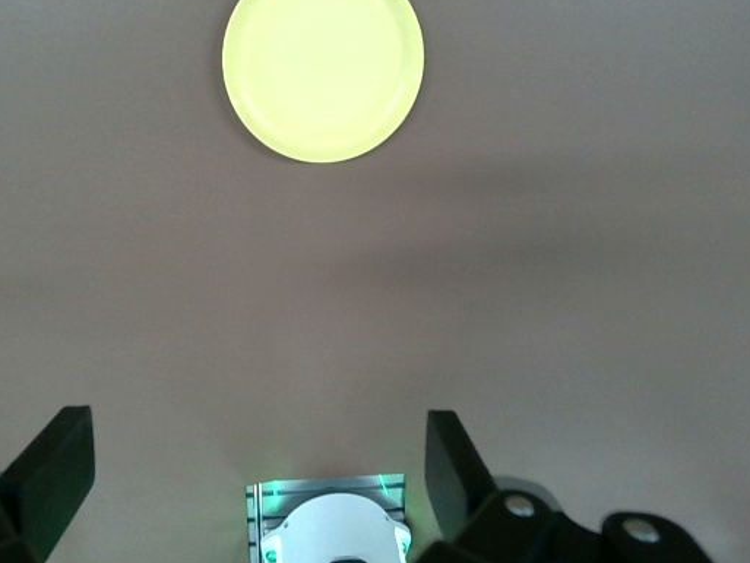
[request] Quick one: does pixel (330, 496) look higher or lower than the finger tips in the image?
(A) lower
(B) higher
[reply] A
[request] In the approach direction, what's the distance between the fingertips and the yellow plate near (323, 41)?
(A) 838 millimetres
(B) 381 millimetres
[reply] B
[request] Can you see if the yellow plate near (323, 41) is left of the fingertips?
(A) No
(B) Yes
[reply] A
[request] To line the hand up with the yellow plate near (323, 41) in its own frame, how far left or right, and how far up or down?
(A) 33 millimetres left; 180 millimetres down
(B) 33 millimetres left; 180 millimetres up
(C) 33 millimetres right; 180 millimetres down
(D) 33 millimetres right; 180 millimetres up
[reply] D
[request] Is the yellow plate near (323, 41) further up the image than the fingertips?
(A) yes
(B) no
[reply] A
